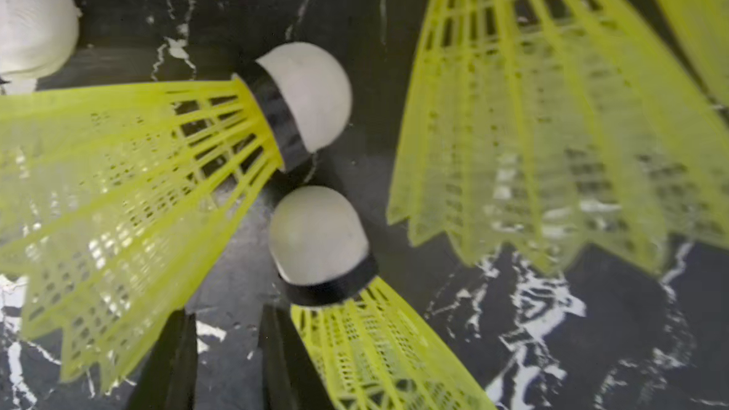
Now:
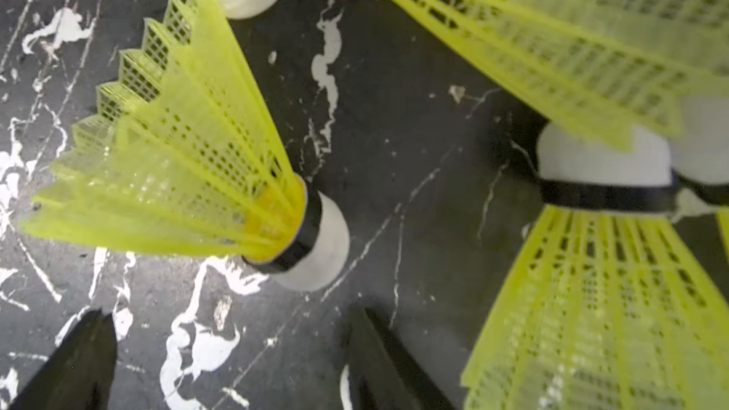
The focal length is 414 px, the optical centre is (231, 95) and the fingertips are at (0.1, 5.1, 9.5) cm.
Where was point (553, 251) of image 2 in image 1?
[446, 17]
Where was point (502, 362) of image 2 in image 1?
[437, 168]
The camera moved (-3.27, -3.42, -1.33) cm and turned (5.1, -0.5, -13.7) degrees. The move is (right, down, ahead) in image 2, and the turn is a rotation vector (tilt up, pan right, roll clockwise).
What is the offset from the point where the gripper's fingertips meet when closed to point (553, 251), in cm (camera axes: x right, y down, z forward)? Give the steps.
Same point in image 1: (446, 17)
Lens distortion: small, but non-square pixels can throw off triangulation
Estimated depth ≈ 10.7 cm
Right of the camera ≈ 8.4 cm
Down from the camera ≈ 3.8 cm
From the fingertips = (right, down, depth) − fingertips = (8.4, 3.8, 10.7) − (0.1, 5.1, 9.5) = (8.3, -1.3, 1.2) cm
Between the fingers? no
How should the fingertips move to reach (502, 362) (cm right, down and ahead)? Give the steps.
Same point in image 1: (437, 168)
Lens distortion: small, but non-square pixels can throw off triangulation
Estimated depth ≈ 10.9 cm
Right of the camera ≈ 7.2 cm
Down from the camera ≈ 6.6 cm
From the fingertips = (right, down, depth) − fingertips = (7.2, 6.6, 10.9) − (0.1, 5.1, 9.5) = (7.1, 1.5, 1.4) cm
Between the fingers? no
